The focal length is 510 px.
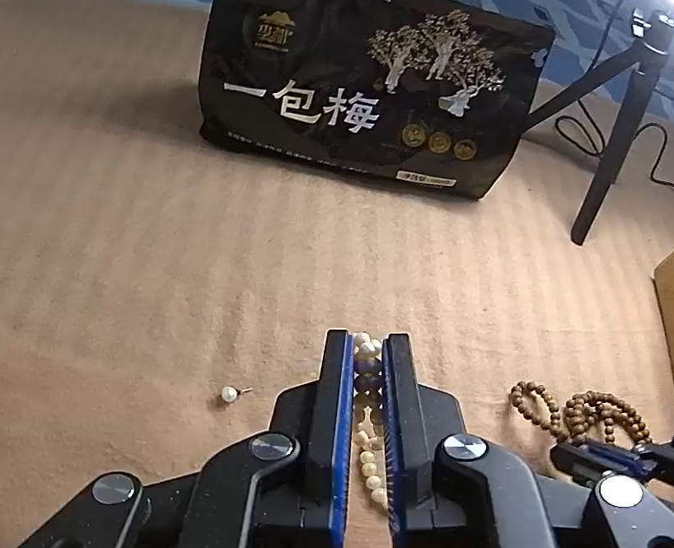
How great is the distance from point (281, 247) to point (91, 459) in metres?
0.180

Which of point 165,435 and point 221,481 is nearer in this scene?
point 221,481

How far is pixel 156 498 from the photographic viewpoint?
2.95 inches

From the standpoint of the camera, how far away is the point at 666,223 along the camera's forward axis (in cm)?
44.9

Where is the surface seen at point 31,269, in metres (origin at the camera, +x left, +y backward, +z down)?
(0.192, -0.280, 0.002)

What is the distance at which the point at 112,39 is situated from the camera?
40.9 cm

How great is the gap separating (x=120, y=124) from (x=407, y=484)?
0.365 meters

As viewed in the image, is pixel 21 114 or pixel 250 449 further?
pixel 21 114

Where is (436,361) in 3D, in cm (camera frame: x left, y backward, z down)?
(-6.2, -31.2, 5.5)

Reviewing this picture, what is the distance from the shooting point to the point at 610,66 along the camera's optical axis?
0.353 m

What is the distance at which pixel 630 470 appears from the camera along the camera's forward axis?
229 millimetres

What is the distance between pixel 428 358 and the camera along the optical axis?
0.312 meters

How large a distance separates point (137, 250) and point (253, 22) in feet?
0.547

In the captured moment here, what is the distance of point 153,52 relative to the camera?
16.20 inches

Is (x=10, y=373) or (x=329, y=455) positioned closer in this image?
(x=329, y=455)

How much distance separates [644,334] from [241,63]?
0.372 metres

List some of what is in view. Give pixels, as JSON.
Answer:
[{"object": "cream pearl necklace", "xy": [368, 457]}]

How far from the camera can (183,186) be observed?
1.122 ft
